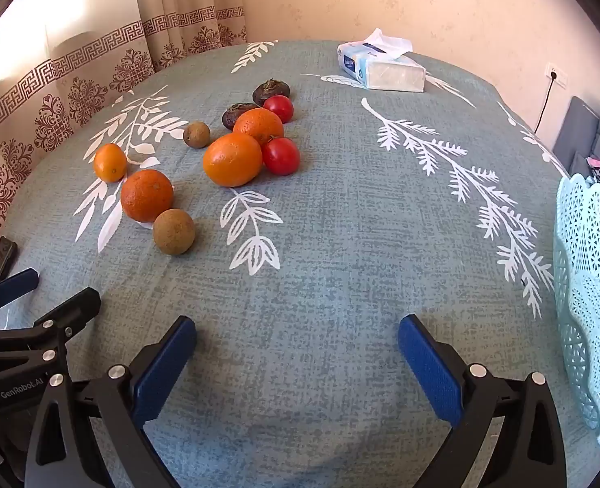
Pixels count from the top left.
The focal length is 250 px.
**When you look at this photo, can you tell me which of the two, the point at <309, 263> or the point at <209, 328>, is positioned farther away from the camera that took it?**
point at <309, 263>

**Range to the point at <316, 123> (centimeters)? Roughly is fine. Just the number.**
22

**Let me know the depth of the point at <317, 35>. Report lengths in centimeters. Roughly is fine. Just the number.**
79

**Which is farther out, the point at <470, 233> or the point at <292, 53>?**
point at <292, 53>

**How far off is the point at <170, 219> from whoever took this picture (centimeters)? Roughly is fine. Just the number.**
13

